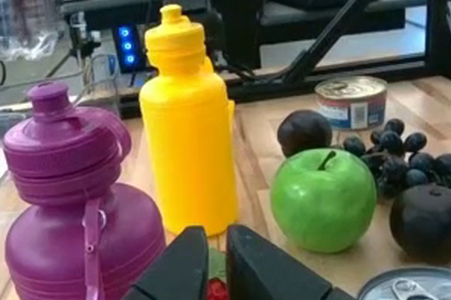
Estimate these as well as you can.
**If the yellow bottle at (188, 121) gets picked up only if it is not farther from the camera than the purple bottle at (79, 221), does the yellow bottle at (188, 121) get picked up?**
no

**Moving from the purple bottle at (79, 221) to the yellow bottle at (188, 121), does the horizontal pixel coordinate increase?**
yes

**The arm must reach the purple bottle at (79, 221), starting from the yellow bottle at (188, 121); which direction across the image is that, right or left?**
left

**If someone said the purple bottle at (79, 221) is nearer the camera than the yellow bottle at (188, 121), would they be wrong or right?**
right

